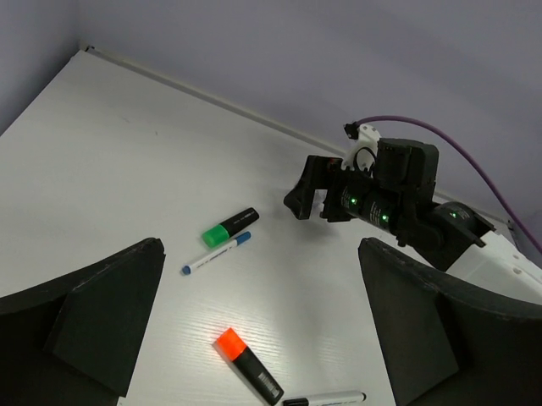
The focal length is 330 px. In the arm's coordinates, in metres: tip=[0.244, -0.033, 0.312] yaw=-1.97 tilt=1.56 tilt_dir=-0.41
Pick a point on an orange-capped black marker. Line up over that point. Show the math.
Orange-capped black marker: at (230, 342)
Going straight down, the gripper lands at: (161, 377)
Offset right in the picture ~ 0.074 m
Offset up in the picture ~ 0.042 m
Picture right, in the arm's axes = (cos(yaw), sin(yaw)) = (cos(-1.97), sin(-1.97)) = (-0.389, -0.921)
Picture up, in the arm's axes = (-sin(yaw), cos(yaw)) = (0.921, -0.389)
Move = offset right * picture right + offset up * picture up = 0.074 * (-0.389, -0.921) + 0.042 * (0.921, -0.389) = (0.010, -0.084) m
New position = tip + move = (0.244, -0.033) + (0.010, -0.084) = (0.254, -0.117) m
Distance to move = sqrt(0.010**2 + (-0.084)**2) = 0.085 m
Lined up before moving (within 0.02 m)? 0.085 >= 0.02, so no
